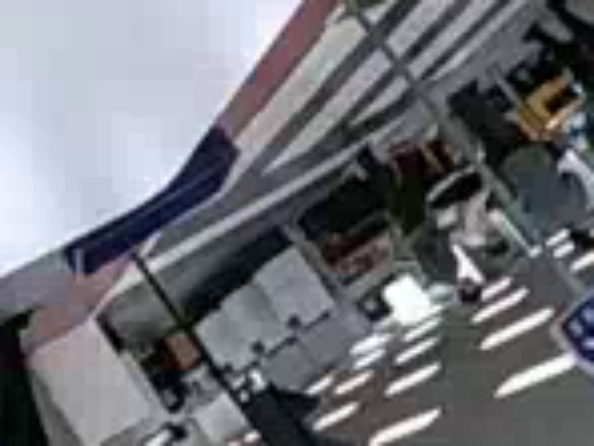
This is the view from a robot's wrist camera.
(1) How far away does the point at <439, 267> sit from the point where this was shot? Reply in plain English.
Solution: The camera sees the point at <439, 267> at a depth of 8.96 m.
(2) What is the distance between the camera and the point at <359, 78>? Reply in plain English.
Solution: The camera is separated from the point at <359, 78> by 5.30 m.
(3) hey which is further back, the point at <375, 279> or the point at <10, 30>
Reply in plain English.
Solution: When the point at <375, 279> and the point at <10, 30> are compared by camera distance, the farther is the point at <375, 279>.
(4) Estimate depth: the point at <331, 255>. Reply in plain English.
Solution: The z-distance from the camera to the point at <331, 255> is 9.17 m.
